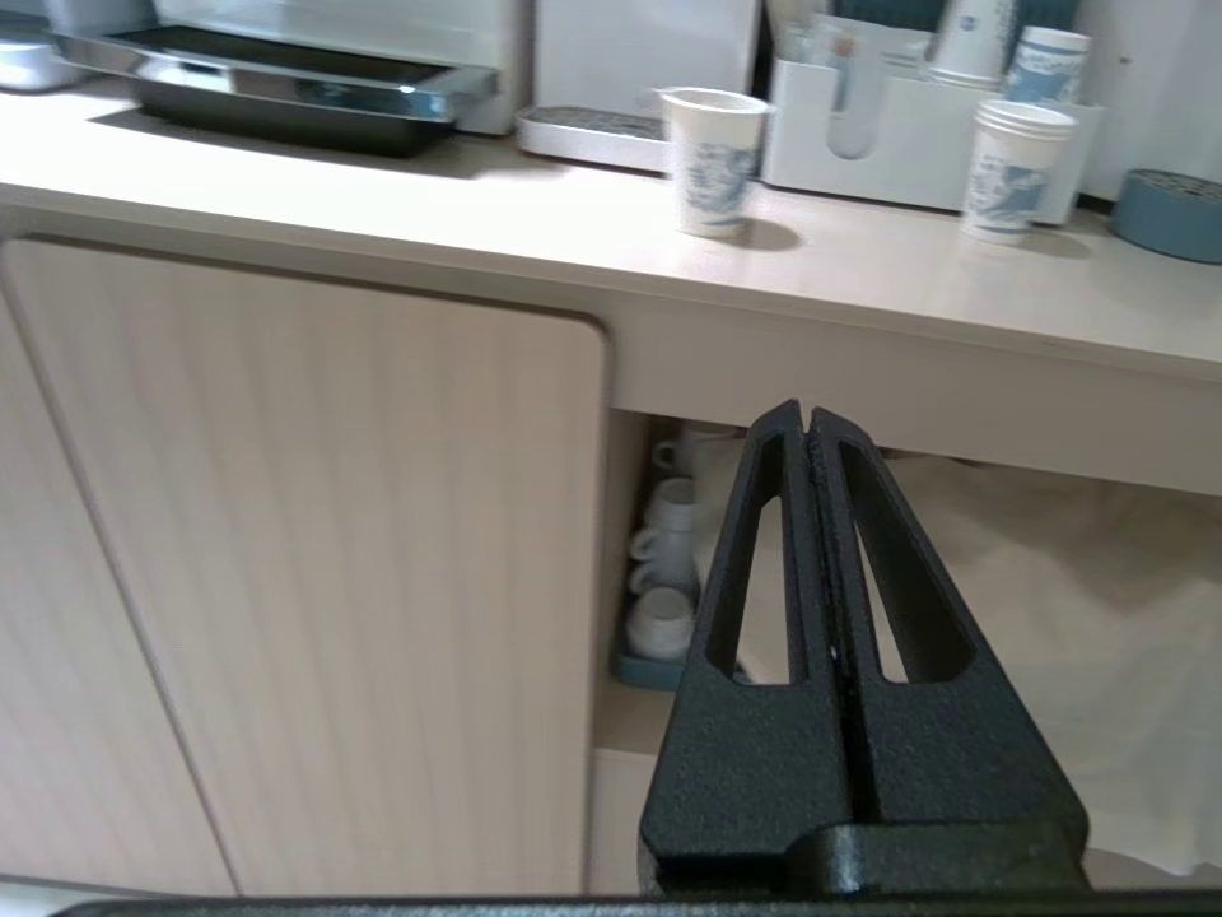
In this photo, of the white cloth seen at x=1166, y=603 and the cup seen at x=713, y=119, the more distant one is the white cloth.
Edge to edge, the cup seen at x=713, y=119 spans 0.061 m.
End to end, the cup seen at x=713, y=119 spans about 0.105 m.
